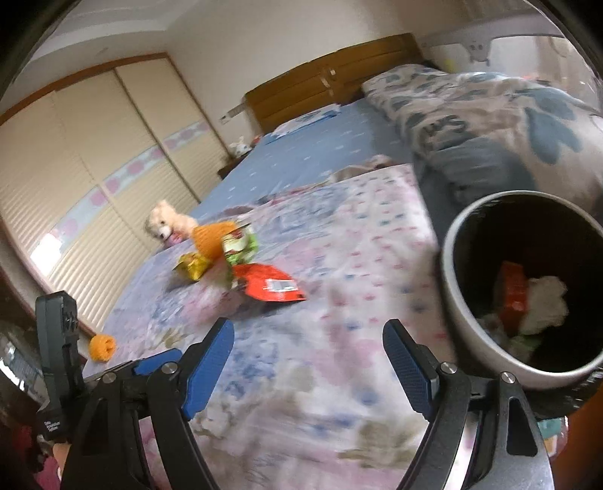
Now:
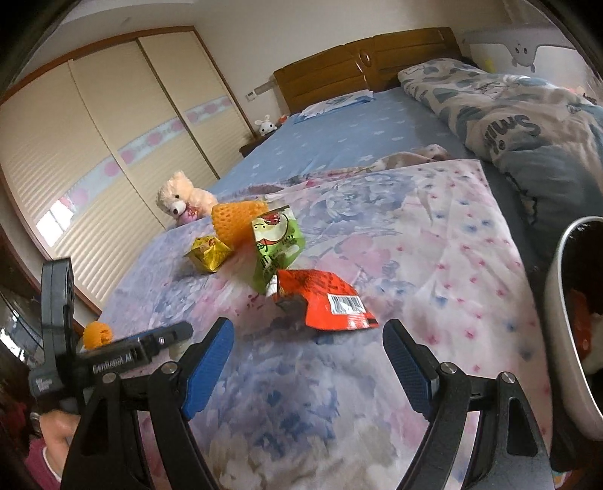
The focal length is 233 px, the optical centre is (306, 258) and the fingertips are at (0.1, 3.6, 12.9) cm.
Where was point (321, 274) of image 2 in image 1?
[261, 266]
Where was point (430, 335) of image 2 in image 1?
[341, 301]
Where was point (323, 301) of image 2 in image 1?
[261, 283]
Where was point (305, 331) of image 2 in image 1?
[258, 309]
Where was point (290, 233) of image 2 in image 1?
[250, 243]
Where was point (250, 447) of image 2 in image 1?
[222, 393]
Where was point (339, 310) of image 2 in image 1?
[274, 289]
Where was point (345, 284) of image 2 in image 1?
[282, 273]
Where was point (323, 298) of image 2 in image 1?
[261, 281]
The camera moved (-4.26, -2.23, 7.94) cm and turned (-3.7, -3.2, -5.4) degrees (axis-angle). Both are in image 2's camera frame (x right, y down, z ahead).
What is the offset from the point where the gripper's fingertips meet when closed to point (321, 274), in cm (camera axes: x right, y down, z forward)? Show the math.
In image 1: (261, 266)
Lens distortion: small
Corrected for the turn = (261, 266) rotated by (3.7, 3.2, 5.4) degrees = (274, 247)
Disparity in x = 274 - 321 = -47 px
Pixels from centre = 274 - 306 = -32 px
Depth = (focal length * move right - pixels from centre * move ahead) / disparity = (233 * (-4.26) - (-32) * 7.94) / (-47) = (-992.58 - (-254.08)) / (-47) = -738.5 / (-47) = 15.7 cm
Right of the camera = (x - centre x) * depth / focal length = (321 - 306) * 15.7 / 233 = 1.0 cm
Down from the camera = (y - centre y) * depth / focal length = (274 - 258) * 15.7 / 233 = 1.1 cm
Offset = (right, down, depth) - fingertips = (1.0, 1.1, 15.7) - (0.1, 3.6, 12.9) = (0.9, -2.5, 2.8) cm
Between the fingers? no
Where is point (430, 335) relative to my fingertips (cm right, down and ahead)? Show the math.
In image 1: (341, 301)
Lens distortion: too large to triangulate
Estimated depth: about 13.4 cm
Right of the camera: about 8.3 cm
Down from the camera: about 5.2 cm
Offset = (right, down, depth) - fingertips = (8.3, 5.2, 13.4) - (0.1, 3.6, 12.9) = (8.2, 1.6, 0.5) cm
Between the fingers? no
